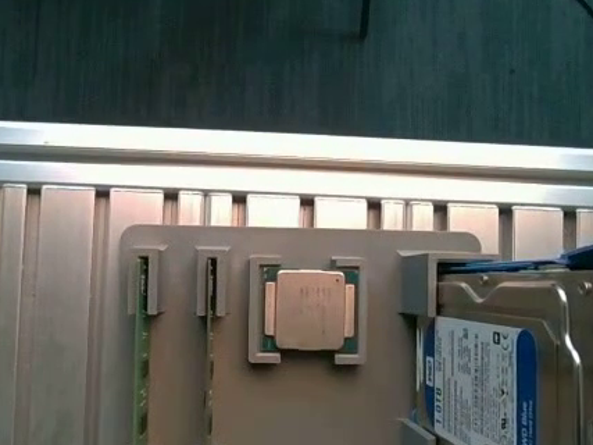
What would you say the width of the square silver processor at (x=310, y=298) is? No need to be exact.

I'd say 4 centimetres.

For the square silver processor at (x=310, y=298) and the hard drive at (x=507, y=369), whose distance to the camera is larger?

That's the square silver processor.

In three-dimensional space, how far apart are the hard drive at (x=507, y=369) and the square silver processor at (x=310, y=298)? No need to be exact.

11 centimetres

